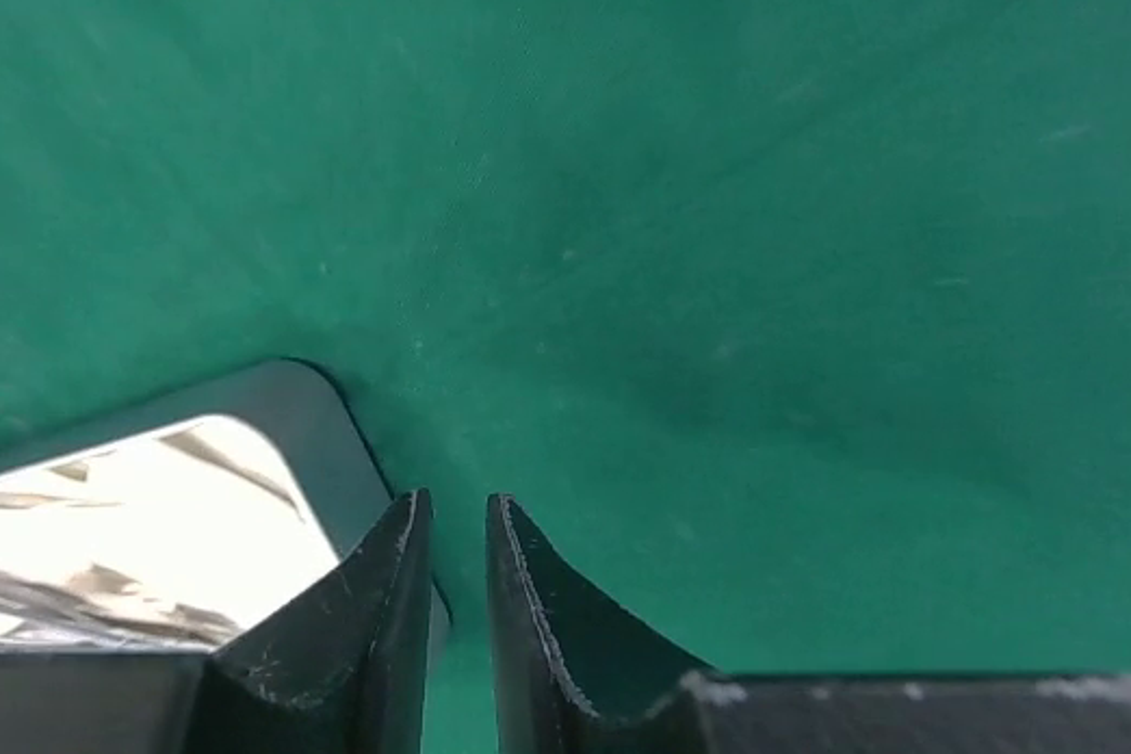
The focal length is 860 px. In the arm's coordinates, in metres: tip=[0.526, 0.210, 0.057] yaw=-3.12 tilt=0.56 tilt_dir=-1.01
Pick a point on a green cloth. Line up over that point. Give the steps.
Green cloth: at (694, 211)
Where the gripper would land: (515, 423)
Error right in the image ≈ 0.033 m
Error up in the image ≈ 0.047 m
Image right, in the arm's axes = (cos(yaw), sin(yaw)) = (cos(-3.12), sin(-3.12)) = (-1.000, -0.022)
Image up, in the arm's axes = (-sin(yaw), cos(yaw)) = (0.022, -1.000)
Move = error right × image right + error up × image up = 0.033 × (-1.000, -0.022) + 0.047 × (0.022, -1.000) = (-0.032, -0.048) m
Goal = tip + move = (0.526, 0.210) + (-0.032, -0.048) = (0.494, 0.162) m
Distance to move = √((-0.032)² + (-0.048)²) = 0.058 m
Lined up before moving (within 0.02 m)? 0.058 ≥ 0.02, so no
